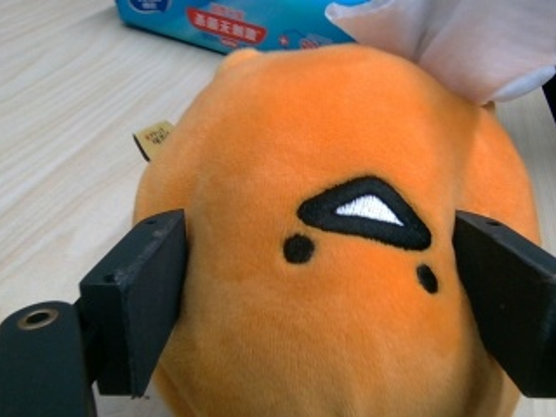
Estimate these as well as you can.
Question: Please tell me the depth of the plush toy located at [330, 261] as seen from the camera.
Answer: 76 mm

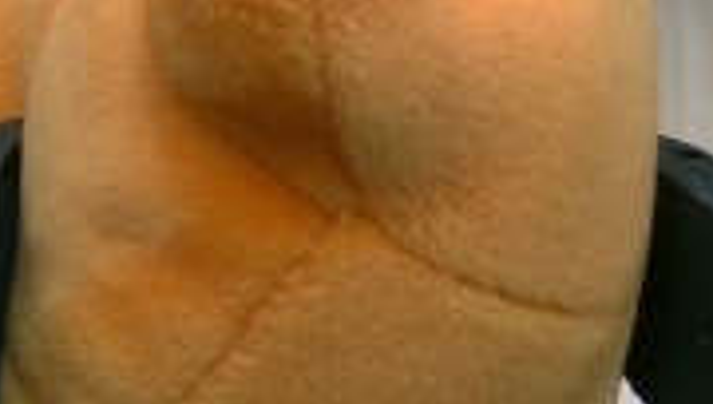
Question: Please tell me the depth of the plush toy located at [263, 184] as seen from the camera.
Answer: 66 mm

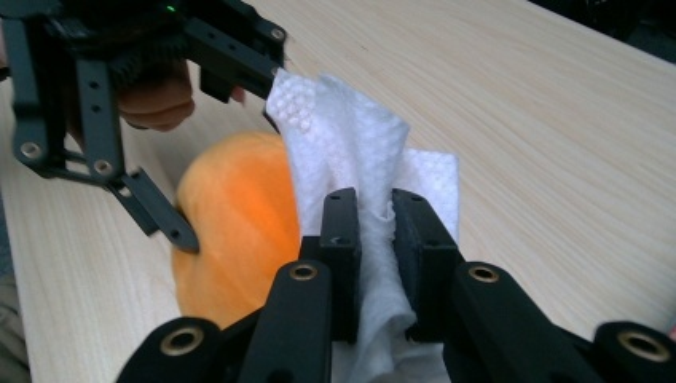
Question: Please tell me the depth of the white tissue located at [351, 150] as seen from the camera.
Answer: 127 mm

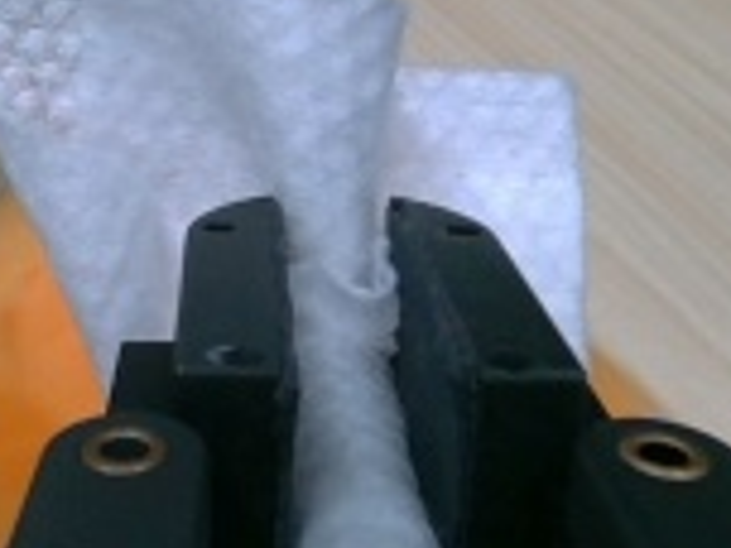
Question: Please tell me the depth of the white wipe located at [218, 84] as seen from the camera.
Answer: 123 mm

